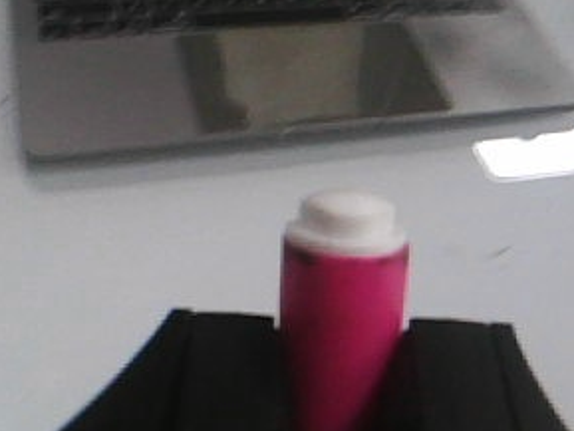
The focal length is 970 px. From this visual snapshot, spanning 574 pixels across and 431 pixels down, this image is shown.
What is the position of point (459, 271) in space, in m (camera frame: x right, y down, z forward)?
(0.079, 0.026, 0.446)

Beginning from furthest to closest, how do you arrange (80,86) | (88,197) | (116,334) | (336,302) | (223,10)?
(223,10) → (80,86) → (88,197) → (116,334) → (336,302)

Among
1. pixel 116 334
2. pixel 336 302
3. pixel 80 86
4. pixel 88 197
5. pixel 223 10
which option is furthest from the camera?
pixel 223 10

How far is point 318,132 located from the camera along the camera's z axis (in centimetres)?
49.9

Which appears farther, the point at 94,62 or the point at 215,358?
the point at 94,62

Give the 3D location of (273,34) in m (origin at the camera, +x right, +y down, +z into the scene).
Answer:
(-0.008, -0.103, 0.551)

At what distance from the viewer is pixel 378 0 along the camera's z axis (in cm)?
58.8

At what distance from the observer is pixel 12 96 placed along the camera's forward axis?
50.5cm

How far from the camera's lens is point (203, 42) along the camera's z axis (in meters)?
0.538

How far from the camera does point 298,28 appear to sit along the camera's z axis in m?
0.559

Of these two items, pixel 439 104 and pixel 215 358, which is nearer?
pixel 215 358

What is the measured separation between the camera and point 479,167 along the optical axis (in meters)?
0.499

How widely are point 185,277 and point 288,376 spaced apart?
32.0 centimetres

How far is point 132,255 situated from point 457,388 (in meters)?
0.344

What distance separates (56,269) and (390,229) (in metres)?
0.336

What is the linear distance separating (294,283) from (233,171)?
0.372 m

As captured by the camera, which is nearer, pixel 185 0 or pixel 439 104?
pixel 439 104

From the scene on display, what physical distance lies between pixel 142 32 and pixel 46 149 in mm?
107

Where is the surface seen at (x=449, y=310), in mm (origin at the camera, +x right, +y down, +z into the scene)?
(72, 42, 428)

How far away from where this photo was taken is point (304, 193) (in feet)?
1.548

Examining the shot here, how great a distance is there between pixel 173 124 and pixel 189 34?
7.9 centimetres

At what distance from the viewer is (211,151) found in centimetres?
48.8

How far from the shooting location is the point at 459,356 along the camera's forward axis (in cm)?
10.8
